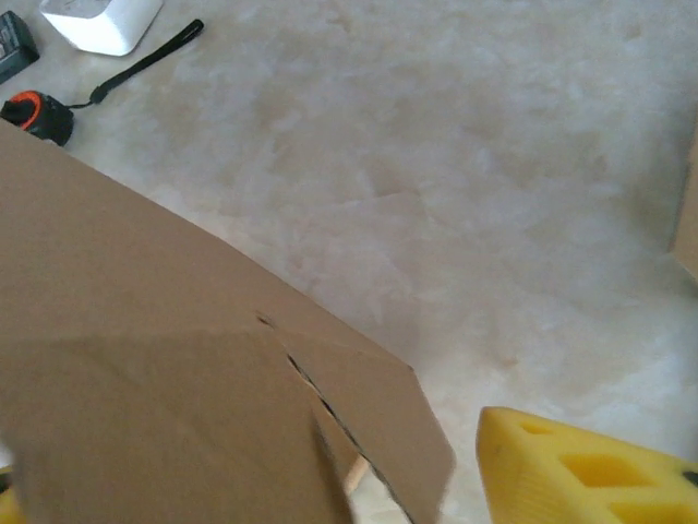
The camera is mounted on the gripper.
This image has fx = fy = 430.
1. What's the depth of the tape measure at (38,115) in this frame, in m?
0.368 m
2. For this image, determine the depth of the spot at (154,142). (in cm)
37.4 cm
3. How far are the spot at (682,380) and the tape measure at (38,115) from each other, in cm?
51.0 cm
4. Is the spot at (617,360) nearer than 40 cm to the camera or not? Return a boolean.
true
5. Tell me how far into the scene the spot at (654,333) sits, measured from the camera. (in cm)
24.3 cm
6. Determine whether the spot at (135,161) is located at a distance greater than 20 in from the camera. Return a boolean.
false
